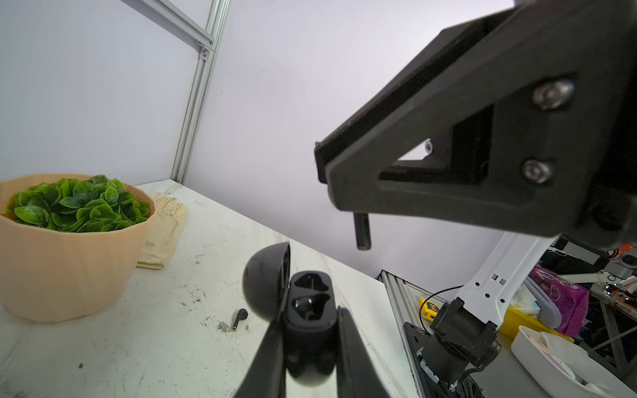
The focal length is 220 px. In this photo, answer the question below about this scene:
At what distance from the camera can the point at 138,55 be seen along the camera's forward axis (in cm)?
46.9

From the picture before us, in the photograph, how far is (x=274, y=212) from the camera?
73.1 cm

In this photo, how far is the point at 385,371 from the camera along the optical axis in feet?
1.246

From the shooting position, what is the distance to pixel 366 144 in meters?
0.068

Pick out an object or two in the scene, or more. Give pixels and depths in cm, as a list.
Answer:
- black charging case [312, 296]: 8.6 cm
- black earbud [361, 231]: 9.1 cm

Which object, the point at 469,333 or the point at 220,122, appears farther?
the point at 220,122

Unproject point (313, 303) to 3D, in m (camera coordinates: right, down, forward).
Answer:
(0.000, 0.039, 0.086)

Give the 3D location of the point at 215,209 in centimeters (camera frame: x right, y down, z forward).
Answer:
(-27.5, 3.5, 63.5)

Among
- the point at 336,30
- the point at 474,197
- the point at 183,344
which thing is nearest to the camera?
the point at 474,197

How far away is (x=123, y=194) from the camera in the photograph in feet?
1.008

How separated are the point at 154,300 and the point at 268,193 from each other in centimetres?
43.4

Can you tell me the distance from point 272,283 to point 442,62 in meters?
0.102

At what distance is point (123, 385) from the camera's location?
0.229m

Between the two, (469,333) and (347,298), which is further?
(347,298)

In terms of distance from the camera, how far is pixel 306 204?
2.343 ft

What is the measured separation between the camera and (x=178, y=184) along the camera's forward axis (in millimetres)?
676

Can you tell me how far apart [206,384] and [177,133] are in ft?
2.067

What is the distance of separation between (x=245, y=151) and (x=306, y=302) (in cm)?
67.0
